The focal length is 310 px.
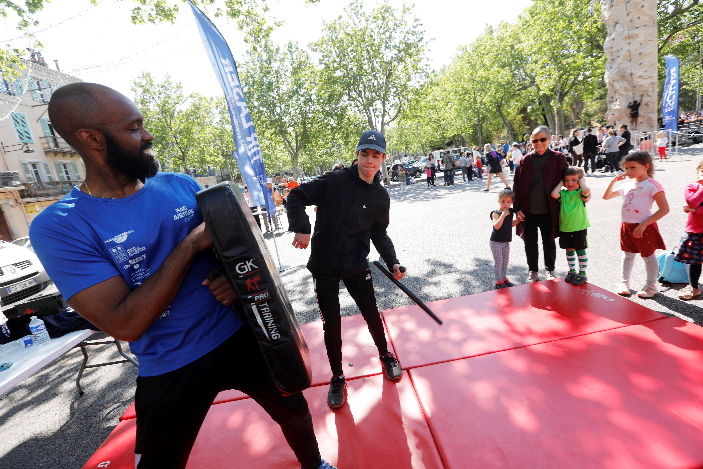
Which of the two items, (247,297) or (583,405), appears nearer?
(247,297)

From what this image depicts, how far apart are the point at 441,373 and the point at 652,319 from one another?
2095 millimetres

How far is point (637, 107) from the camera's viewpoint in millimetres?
13570

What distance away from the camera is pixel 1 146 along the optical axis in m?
22.8

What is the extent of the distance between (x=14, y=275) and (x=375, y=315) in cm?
906

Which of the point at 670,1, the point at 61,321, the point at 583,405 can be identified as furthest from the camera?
the point at 670,1

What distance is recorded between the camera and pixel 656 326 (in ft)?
9.18

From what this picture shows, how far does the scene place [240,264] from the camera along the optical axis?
117cm

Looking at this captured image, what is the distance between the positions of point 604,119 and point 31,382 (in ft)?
181

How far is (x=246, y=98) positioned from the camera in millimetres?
27859

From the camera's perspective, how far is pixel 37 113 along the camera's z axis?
86.8 feet

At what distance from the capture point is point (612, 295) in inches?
137

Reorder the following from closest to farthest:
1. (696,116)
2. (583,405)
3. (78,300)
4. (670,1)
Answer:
1. (78,300)
2. (583,405)
3. (670,1)
4. (696,116)

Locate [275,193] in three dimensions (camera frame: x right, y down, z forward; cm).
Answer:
(-323, -175, 1317)

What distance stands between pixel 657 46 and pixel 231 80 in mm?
21325

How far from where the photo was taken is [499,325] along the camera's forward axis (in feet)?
10.5

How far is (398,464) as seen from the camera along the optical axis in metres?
1.94

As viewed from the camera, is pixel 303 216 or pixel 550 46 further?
pixel 550 46

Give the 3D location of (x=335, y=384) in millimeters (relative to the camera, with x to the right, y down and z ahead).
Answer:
(-132, 1227, 2545)

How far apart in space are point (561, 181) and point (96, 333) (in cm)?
680

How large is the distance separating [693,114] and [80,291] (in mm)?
41821

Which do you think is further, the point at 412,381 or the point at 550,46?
the point at 550,46

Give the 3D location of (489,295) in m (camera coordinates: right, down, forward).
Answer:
(1.72, 0.76, 3.88)
